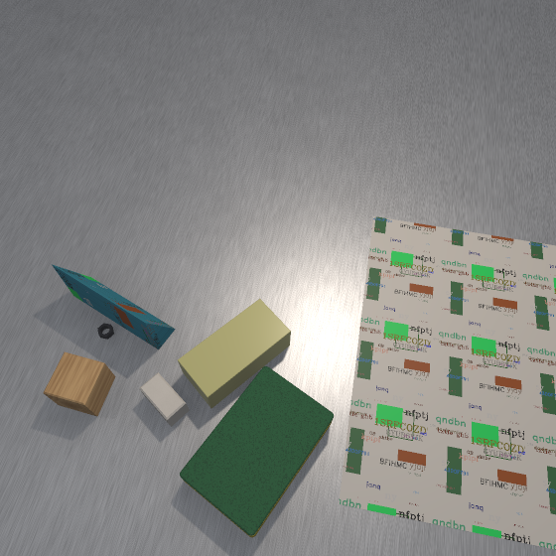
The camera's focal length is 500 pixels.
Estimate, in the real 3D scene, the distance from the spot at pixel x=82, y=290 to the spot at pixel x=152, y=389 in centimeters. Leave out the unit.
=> 11.4
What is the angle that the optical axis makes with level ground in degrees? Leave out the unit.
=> 60
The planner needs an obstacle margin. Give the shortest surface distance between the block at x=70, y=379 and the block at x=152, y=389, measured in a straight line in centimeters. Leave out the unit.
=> 3.2
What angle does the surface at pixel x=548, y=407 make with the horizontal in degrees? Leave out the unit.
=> 0
